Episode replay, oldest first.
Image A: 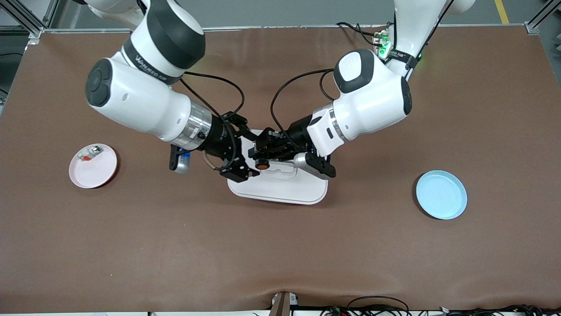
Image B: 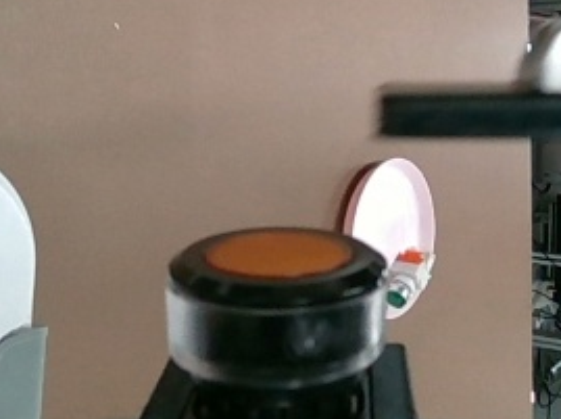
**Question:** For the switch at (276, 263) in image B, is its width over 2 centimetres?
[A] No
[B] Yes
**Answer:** [B] Yes

